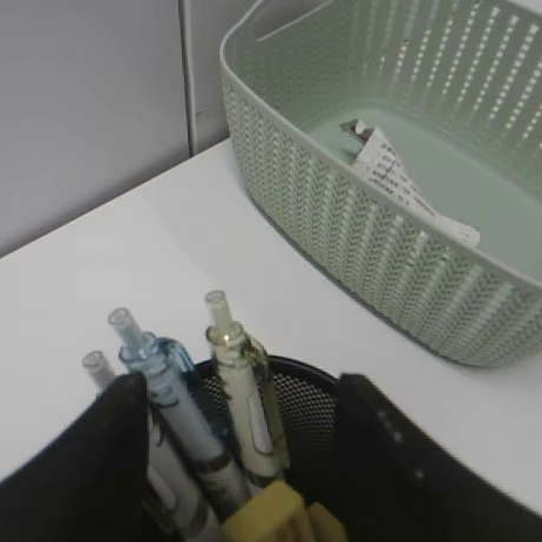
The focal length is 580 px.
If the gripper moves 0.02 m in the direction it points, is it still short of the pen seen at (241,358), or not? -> yes
